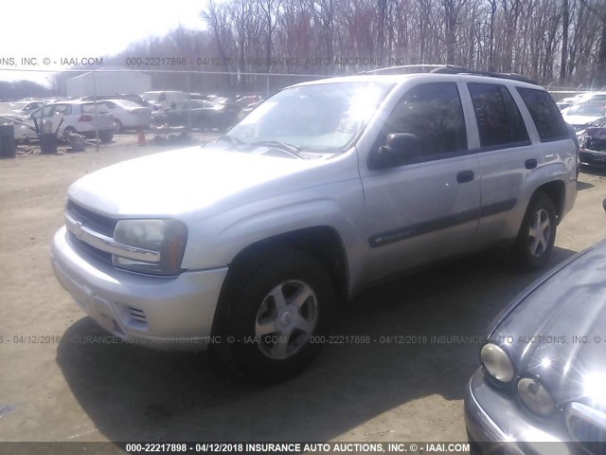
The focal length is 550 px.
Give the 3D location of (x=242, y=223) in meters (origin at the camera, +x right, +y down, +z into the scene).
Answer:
(-0.32, -0.02, 2.97)

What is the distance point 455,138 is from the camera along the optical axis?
4270 mm

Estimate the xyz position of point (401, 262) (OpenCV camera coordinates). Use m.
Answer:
(0.69, 0.24, 3.91)

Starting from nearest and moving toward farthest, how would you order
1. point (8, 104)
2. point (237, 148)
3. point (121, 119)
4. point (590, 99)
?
point (237, 148) < point (590, 99) < point (121, 119) < point (8, 104)

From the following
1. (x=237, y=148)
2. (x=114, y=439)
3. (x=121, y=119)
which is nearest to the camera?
(x=114, y=439)

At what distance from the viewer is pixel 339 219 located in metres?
3.39

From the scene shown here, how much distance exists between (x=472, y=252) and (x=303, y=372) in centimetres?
195

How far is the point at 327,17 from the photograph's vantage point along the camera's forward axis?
3378 centimetres

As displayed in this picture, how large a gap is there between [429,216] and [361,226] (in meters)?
0.69

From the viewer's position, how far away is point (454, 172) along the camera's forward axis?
4113 millimetres

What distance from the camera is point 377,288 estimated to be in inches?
192

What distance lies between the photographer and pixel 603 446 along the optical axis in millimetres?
1819

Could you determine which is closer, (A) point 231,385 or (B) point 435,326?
(A) point 231,385

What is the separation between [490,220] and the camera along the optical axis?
451 centimetres

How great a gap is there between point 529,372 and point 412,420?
0.99 m

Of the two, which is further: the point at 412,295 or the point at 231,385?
the point at 412,295

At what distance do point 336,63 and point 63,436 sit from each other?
85.1 feet

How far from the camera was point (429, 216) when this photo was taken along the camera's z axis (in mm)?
3961

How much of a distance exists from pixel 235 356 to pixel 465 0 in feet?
119

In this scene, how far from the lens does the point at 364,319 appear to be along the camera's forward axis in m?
4.27

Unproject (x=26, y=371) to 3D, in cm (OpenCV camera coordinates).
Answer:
(-175, 91, 349)

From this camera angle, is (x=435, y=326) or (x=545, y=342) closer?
(x=545, y=342)

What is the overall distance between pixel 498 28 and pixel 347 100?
36.3m
